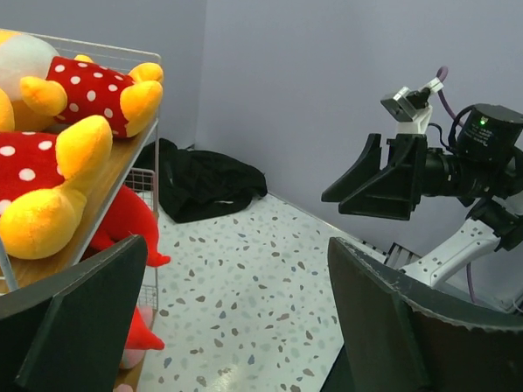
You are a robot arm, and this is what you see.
Q: Which way is the toy at (50,87) from the gripper, left or right?
A: left
Q: gripper pushed 30 centimeters where it points... still short of the toy at (50,87)?
A: No.
